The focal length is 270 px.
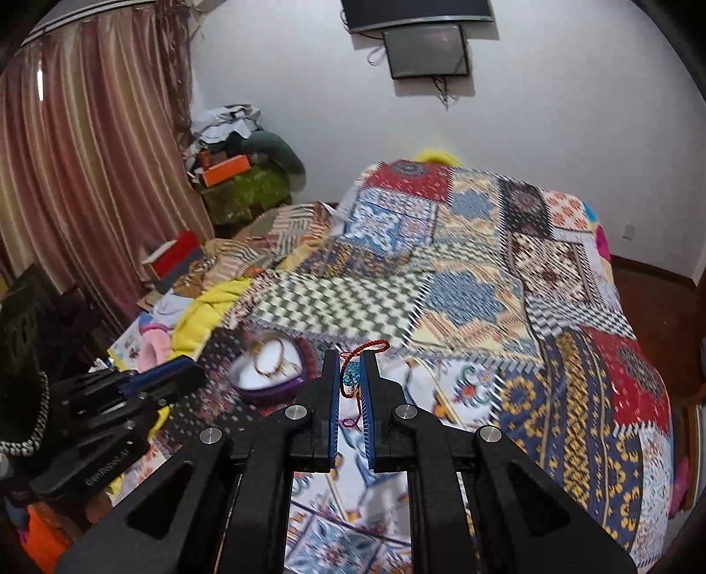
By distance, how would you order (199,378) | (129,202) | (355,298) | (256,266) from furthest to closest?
(129,202)
(256,266)
(355,298)
(199,378)

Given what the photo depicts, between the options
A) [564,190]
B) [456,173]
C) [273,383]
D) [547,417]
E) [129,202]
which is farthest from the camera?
[129,202]

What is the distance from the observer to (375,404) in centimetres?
8.3

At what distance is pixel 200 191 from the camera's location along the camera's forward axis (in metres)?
1.520

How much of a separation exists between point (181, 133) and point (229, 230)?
90.6 cm

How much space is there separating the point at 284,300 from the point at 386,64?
136.2cm

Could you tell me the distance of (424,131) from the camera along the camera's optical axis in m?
1.216

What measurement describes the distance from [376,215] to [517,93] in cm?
108.8

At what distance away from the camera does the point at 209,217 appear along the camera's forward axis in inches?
65.74

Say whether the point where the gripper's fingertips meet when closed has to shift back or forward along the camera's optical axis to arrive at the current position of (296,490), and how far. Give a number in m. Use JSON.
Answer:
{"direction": "forward", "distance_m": 0.084}

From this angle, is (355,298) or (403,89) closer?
(355,298)

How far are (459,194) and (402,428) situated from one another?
72.3cm

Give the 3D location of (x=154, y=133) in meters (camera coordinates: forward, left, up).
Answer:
(1.230, 1.238, 1.037)

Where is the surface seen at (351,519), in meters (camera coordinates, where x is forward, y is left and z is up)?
(0.183, -0.006, -0.204)

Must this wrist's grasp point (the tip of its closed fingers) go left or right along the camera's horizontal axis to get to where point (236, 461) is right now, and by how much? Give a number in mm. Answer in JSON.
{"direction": "left", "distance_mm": 31}

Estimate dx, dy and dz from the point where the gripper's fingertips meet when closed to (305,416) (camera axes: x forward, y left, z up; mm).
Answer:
(-54, 13, -1)

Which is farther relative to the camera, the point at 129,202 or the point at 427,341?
the point at 129,202

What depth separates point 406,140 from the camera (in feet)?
4.240

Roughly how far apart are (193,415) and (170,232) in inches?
64.75

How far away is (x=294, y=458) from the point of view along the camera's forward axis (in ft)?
0.215

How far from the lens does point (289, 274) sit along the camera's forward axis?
486 millimetres

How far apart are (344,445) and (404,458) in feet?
0.699

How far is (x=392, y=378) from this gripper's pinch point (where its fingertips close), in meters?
0.173

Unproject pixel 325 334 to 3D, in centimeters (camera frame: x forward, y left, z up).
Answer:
(36.1, 2.5, -5.7)

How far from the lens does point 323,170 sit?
1.632 meters

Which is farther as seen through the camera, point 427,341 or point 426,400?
point 427,341

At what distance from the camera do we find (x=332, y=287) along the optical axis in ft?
1.419
